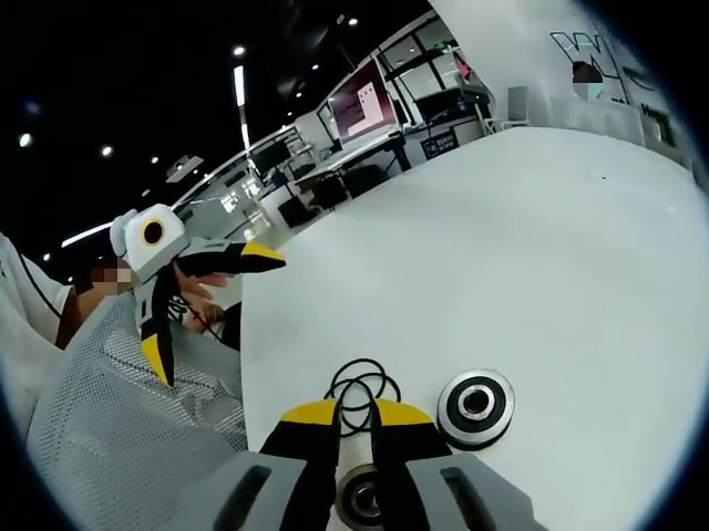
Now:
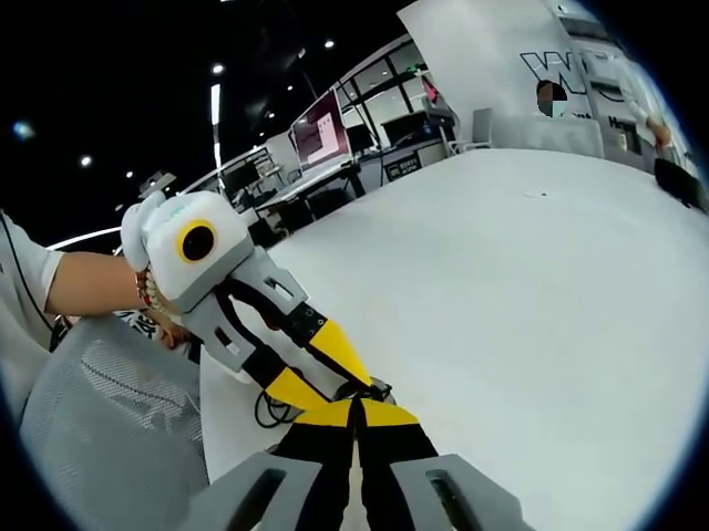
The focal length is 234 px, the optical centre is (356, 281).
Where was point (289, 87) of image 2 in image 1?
[315, 66]
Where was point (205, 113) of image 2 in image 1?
[229, 95]
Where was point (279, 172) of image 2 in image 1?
[310, 150]
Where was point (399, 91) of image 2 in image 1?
[429, 68]
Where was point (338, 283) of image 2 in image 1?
[408, 259]
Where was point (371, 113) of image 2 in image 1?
[402, 90]
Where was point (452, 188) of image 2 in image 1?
[509, 163]
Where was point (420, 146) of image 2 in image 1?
[456, 123]
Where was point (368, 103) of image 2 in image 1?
[398, 80]
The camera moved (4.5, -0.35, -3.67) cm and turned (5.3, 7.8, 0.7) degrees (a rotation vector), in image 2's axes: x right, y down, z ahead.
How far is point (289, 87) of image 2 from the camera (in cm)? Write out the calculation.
Same point in image 1: (315, 66)
Lens distortion: too large to triangulate
Depth by eye ≈ 264.2 cm
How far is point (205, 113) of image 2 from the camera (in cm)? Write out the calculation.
Same point in image 1: (229, 95)
Lens distortion: too large to triangulate
Depth by eye ≈ 211.1 cm
